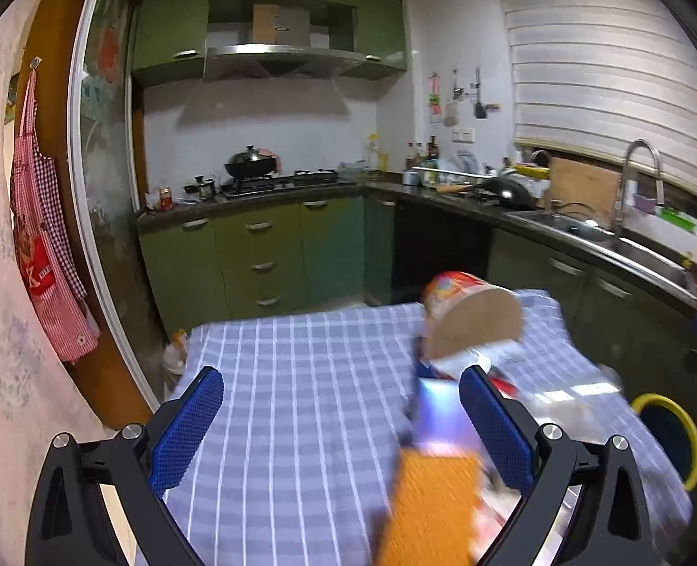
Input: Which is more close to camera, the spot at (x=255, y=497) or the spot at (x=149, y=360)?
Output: The spot at (x=255, y=497)
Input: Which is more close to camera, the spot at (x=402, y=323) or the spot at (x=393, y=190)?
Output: The spot at (x=402, y=323)
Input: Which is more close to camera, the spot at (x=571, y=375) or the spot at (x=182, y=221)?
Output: The spot at (x=571, y=375)
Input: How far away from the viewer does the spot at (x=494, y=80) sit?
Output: 46.6 inches
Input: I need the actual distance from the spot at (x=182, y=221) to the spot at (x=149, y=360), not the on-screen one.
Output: 26.1 inches
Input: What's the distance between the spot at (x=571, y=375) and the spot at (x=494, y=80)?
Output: 63.6 inches
